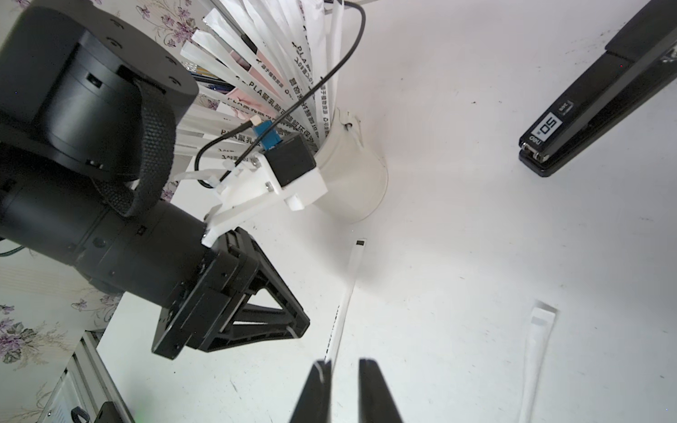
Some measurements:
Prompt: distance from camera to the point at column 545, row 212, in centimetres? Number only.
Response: 25.7

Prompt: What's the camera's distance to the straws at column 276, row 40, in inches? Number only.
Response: 10.6

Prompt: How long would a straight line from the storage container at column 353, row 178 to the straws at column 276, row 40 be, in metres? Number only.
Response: 0.135

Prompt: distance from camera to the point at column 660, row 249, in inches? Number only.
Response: 8.4

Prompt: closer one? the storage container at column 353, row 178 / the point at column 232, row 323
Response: point at column 232, row 323

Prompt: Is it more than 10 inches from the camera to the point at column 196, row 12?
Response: yep

